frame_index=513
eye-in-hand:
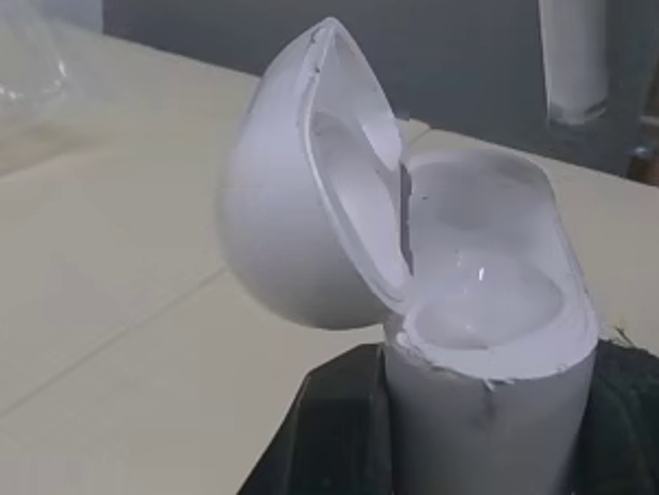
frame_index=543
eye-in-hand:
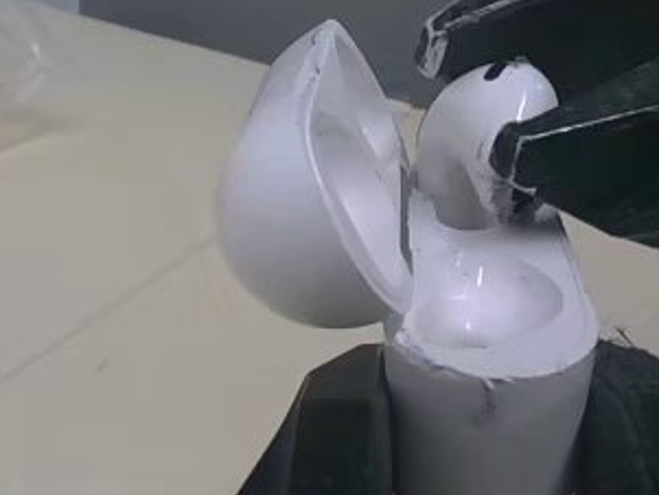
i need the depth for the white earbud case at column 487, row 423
3 in
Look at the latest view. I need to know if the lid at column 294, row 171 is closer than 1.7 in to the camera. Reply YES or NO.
NO
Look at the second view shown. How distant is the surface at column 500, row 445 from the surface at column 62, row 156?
18 in
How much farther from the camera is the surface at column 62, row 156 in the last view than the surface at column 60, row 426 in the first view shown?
8 in
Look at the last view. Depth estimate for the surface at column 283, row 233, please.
3 in
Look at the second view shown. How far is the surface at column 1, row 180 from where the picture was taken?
19 in
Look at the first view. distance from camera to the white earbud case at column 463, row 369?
3 in
